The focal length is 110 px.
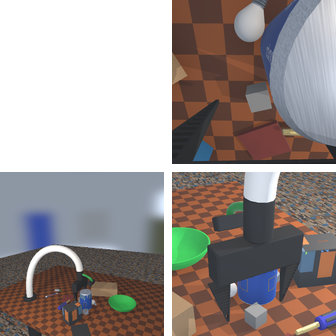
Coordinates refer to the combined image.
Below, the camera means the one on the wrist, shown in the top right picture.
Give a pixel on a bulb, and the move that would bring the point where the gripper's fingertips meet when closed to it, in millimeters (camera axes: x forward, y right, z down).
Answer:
(251, 21), offset (-39, -9, -77)

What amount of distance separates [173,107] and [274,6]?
201 millimetres

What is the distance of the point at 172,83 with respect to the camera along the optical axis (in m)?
0.13

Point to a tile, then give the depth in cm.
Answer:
[265,140], 19.2 cm

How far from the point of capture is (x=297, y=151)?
0.689 feet

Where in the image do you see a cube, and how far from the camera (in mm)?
(258,97), 135 mm

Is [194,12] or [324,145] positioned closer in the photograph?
[194,12]

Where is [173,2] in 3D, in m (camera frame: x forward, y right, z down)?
(0.121, -0.088, -0.087)

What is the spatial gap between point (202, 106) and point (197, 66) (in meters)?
0.07

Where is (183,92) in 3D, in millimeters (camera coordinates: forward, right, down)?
(165, -106, 15)

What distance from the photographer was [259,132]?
0.605 ft

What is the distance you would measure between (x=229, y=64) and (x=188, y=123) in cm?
8.2

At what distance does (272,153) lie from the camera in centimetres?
20.4

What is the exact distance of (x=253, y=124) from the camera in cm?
18.6

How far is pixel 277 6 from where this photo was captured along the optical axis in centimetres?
12.1

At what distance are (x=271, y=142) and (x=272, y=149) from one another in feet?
0.06

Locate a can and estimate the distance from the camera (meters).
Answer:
(303,67), 0.035 meters

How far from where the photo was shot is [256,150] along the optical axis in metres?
0.20

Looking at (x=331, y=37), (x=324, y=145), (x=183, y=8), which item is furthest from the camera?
(x=324, y=145)

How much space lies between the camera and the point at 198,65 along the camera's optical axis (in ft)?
0.49

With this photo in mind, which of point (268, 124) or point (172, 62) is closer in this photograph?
point (172, 62)
